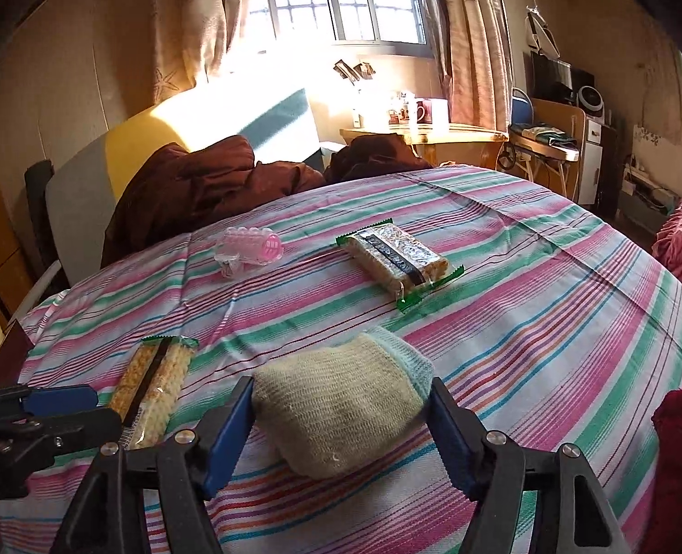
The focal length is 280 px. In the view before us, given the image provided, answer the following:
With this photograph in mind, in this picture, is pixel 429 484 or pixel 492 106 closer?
pixel 429 484

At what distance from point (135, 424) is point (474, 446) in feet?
0.540

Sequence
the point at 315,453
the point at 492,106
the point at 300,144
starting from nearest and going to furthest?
the point at 315,453
the point at 300,144
the point at 492,106

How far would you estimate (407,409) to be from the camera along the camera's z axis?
0.306 ft

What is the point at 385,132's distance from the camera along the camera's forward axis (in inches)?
35.81

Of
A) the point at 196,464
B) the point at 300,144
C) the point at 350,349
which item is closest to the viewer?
the point at 196,464

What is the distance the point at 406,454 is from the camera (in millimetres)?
103

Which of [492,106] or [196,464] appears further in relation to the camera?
[492,106]

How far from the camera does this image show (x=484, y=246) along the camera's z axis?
0.247 meters

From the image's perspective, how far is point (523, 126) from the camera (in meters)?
1.190

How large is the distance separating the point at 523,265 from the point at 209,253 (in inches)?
13.35

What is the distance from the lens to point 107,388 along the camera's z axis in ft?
0.506

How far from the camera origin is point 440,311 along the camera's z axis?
180 millimetres

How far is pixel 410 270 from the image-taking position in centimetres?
19.7

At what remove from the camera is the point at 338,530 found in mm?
76

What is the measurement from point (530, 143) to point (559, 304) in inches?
57.76

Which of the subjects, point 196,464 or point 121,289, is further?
point 121,289

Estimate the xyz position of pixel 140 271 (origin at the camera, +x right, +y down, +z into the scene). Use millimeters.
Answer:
(-274, -15, 313)

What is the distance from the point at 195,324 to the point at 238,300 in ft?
0.141

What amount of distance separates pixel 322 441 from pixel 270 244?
20.4 cm

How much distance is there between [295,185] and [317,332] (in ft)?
1.127

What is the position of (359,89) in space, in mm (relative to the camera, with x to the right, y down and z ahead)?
(78, -805, 1004)

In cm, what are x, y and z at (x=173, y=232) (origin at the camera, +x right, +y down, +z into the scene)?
(-26.2, -7.5, 38.3)
